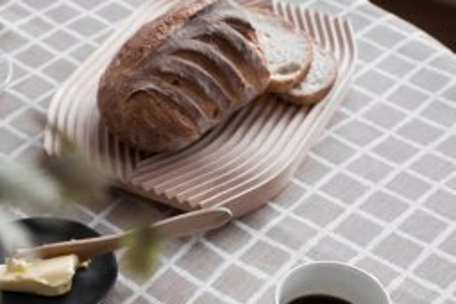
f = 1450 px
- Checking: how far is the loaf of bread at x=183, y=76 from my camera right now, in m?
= 1.229
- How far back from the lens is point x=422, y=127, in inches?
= 50.4
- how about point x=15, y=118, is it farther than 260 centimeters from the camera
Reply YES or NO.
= NO
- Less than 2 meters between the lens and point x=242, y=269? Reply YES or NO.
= YES
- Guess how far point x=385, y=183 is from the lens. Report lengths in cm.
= 122.8
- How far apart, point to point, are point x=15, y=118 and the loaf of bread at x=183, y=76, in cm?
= 15.9
